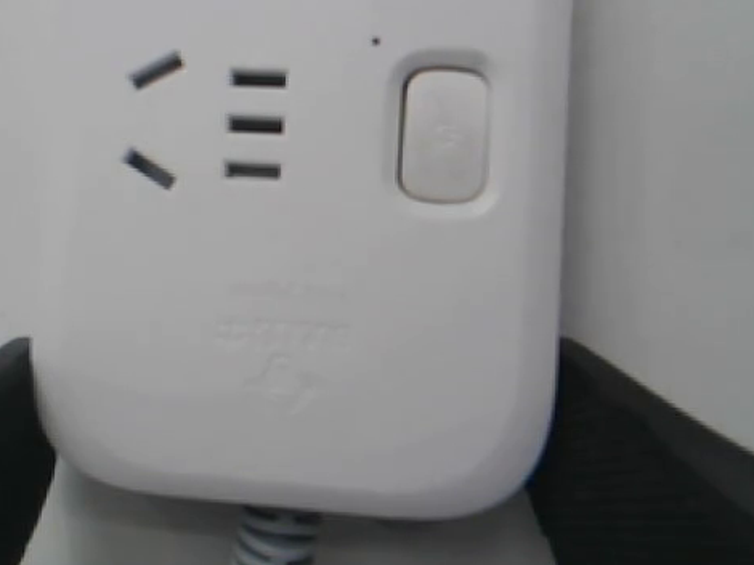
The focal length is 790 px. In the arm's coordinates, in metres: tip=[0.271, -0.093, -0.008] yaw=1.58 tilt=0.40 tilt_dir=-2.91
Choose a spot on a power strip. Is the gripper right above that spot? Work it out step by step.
Power strip: at (299, 313)
Going straight down, the gripper lands at: (298, 428)
Error right in the image ≈ 0.001 m
Error up in the image ≈ 0.019 m
Image right, in the arm's axes = (cos(yaw), sin(yaw)) = (cos(1.58), sin(1.58)) = (-0.009, 1.000)
Image up, in the arm's axes = (-sin(yaw), cos(yaw)) = (-1.000, -0.009)
Move = error right × image right + error up × image up = 0.001 × (-0.009, 1.000) + 0.019 × (-1.000, -0.009) = (-0.019, 0.001) m
New position = tip + move = (0.271, -0.093) + (-0.019, 0.001) = (0.252, -0.092) m
Length of the move = √((-0.019)² + 0.001²) = 0.019 m
Lined up (within 0.02 m)? 0.019 < 0.02, so yes
